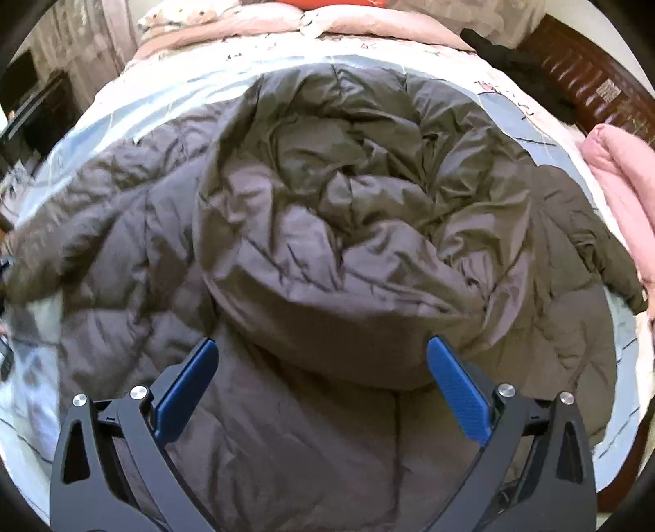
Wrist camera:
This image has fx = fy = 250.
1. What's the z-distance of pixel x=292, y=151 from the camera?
~18.9 centimetres.
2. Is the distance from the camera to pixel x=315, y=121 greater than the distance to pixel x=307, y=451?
Yes.
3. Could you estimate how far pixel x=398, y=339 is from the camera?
~12.8 centimetres.
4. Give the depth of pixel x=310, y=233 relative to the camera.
~15.3 centimetres.
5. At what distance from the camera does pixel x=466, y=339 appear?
~13.3 centimetres.
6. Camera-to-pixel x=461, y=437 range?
~13.0 centimetres.
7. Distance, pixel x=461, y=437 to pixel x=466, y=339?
~7.8 centimetres.
